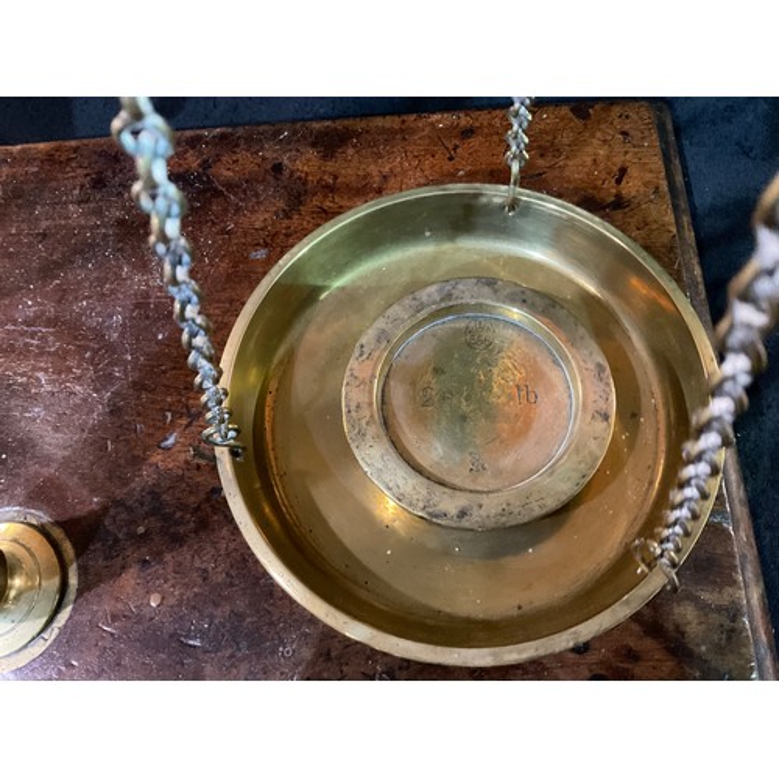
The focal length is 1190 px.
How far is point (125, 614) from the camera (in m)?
0.471
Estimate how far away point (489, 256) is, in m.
0.515
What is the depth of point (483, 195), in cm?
48.9
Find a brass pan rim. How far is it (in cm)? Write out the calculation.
Pixel: (366, 628)
Opposite edges: (399, 652), (521, 193)
Span in the image = √((521 − 399)² + (652 − 193)²) = 475 px
Physical span ≈ 16.4 cm
Distance from the camera = focal length × physical span / span in the image = 1190 × 16.4 / 475 = 41.1 cm
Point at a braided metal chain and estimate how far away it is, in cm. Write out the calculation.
Pixel: (173, 254)
Opposite edges: (133, 98), (236, 451)
Span in the image = √((236 − 133)² + (451 − 98)²) = 368 px
Physical span ≈ 10.3 cm
Distance from the camera = focal length × physical span / span in the image = 1190 × 10.3 / 368 = 33.3 cm
